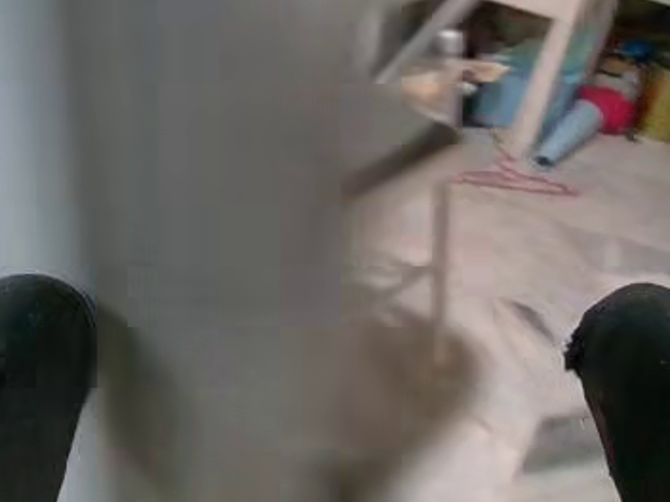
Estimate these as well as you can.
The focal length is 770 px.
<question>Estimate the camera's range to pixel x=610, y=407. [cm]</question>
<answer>It's about 9.6 centimetres away.</answer>
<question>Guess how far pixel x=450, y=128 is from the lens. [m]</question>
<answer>Estimated at 0.963 metres.</answer>
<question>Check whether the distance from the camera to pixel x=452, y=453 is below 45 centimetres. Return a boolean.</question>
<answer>false</answer>
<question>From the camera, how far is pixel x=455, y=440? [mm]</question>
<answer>Close to 1083 millimetres.</answer>
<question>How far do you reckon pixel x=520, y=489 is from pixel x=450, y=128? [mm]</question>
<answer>My estimate is 488 millimetres.</answer>
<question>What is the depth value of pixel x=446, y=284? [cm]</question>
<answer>Roughly 112.2 centimetres.</answer>
